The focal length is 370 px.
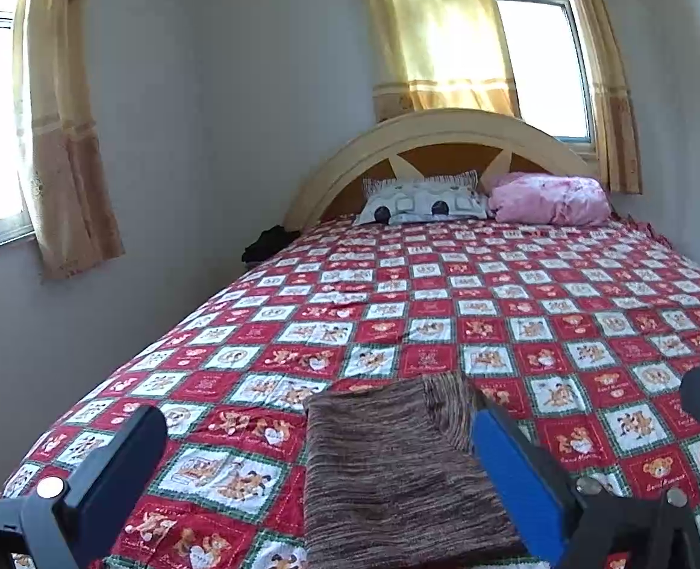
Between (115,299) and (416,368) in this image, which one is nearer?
(416,368)

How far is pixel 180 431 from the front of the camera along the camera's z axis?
42.9cm

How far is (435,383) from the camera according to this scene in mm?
431

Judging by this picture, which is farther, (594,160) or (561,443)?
(594,160)

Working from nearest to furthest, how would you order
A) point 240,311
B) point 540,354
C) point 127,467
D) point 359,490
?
point 127,467
point 359,490
point 540,354
point 240,311

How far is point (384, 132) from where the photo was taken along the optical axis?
6.001 ft

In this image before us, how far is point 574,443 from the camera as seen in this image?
0.339 m

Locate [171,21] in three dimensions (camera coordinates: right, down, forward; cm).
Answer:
(-103.1, -163.5, 163.0)

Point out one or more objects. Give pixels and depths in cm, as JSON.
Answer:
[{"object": "brown knitted garment", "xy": [389, 476], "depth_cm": 31.7}, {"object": "pink pillow", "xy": [552, 199], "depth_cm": 139.8}, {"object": "grey pillow", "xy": [425, 202], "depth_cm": 162.9}, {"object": "headboard", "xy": [449, 132], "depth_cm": 175.8}]

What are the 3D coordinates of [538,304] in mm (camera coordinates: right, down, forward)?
(394, 38, 698)

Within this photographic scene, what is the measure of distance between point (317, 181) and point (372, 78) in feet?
2.194

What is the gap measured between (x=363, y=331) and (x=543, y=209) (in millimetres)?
1162

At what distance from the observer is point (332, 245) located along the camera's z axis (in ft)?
4.480

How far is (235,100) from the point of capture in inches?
76.75

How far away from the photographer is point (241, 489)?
0.338 meters

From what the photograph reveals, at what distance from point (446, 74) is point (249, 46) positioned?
45.72 inches

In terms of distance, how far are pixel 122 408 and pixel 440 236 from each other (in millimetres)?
1171

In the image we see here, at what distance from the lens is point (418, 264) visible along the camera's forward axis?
1.055 m
